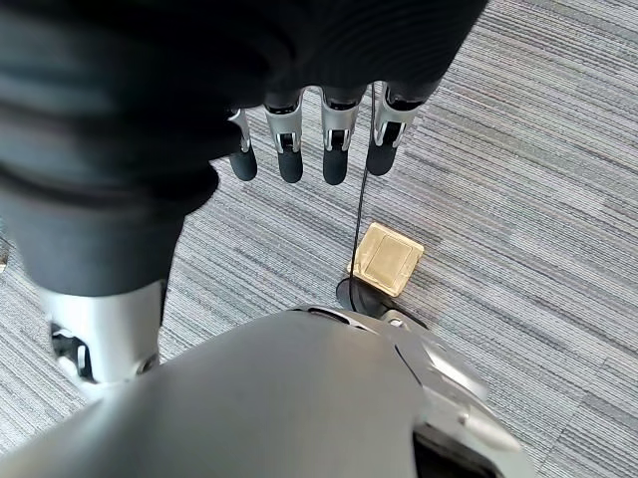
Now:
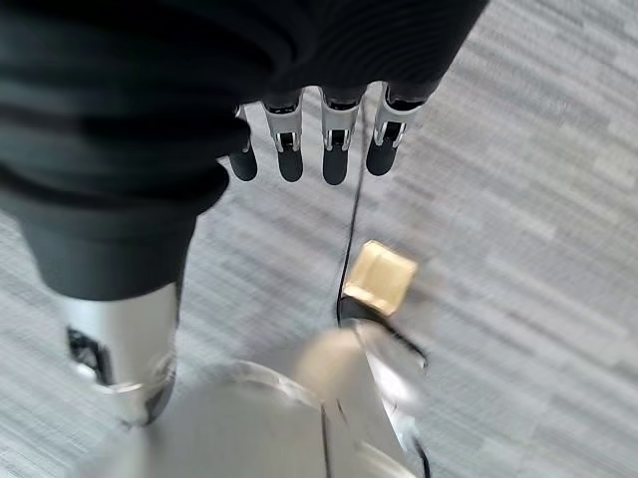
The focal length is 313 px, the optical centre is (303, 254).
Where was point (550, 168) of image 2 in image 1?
[598, 130]
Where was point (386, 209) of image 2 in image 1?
[393, 187]
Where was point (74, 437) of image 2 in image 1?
hidden
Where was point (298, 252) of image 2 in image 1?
[302, 235]
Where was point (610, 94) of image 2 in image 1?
out of view
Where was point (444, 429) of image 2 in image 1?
hidden
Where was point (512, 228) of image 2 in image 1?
[545, 203]
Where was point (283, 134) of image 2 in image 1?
on the gripper
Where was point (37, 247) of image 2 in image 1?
on the gripper
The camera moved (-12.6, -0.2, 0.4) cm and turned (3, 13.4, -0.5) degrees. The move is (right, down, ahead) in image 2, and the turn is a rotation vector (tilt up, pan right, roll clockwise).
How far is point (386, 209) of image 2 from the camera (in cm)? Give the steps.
Same point in image 1: (393, 187)
Lens distortion: small
With the camera's turn undone = (393, 187) rotated by (-3, -13.4, 0.5) degrees = (317, 207)
Parallax in x = 317 - 386 = -69 px
Pixels from centre = 317 - 303 = 14 px
Depth = (focal length * move right - pixels from centre * move ahead) / parallax = (313 * (-12.6) - 14 * 0.4) / (-69) = (-3943.8 - 5.6) / (-69) = -3949.4 / (-69) = 57.2 cm
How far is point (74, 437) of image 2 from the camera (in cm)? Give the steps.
Same point in image 1: hidden, so can't triangulate
Estimated depth: about 52.2 cm
